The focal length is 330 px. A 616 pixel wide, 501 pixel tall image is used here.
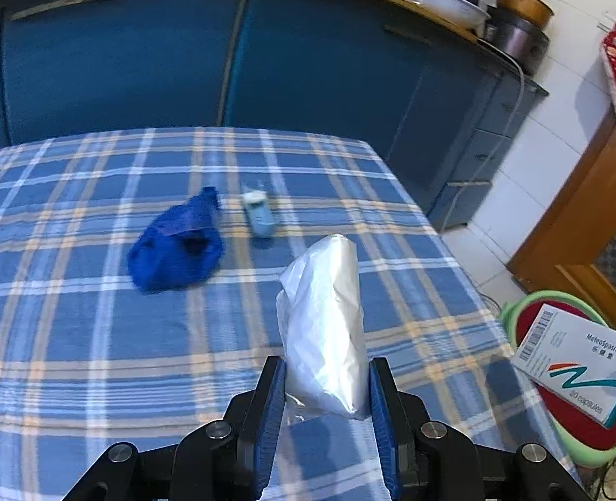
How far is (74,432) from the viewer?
0.429ft

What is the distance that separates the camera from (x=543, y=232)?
1129 millimetres

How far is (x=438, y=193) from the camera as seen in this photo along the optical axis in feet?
3.821

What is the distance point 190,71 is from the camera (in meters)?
0.461

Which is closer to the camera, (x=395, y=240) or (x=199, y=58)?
(x=395, y=240)

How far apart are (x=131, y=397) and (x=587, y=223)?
1.434 meters

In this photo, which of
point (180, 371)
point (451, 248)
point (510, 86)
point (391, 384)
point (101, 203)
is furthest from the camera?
point (451, 248)

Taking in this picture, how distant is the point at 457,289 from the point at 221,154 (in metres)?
0.290

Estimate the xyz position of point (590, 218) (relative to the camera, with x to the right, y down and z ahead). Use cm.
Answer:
(107.6, -15.2, 93.6)

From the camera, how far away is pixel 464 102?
859 mm

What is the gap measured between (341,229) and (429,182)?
88.4 cm

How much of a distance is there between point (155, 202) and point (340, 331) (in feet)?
0.792

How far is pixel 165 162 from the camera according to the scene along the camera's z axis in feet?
1.099

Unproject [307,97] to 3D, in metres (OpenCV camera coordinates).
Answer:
(-0.005, -0.304, 0.613)

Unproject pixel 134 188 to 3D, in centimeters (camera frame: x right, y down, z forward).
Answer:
(-17.0, -6.3, 29.2)

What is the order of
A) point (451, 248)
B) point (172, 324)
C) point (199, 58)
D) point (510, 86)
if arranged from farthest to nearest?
1. point (451, 248)
2. point (510, 86)
3. point (199, 58)
4. point (172, 324)

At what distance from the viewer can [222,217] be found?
0.287 meters

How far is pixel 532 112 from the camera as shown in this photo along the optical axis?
1.088 m

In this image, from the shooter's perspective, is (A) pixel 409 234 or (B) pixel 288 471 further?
(A) pixel 409 234

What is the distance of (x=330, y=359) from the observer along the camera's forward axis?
4.21 inches

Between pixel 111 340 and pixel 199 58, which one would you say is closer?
pixel 111 340

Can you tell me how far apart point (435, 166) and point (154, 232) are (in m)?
0.998

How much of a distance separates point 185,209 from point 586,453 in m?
0.428
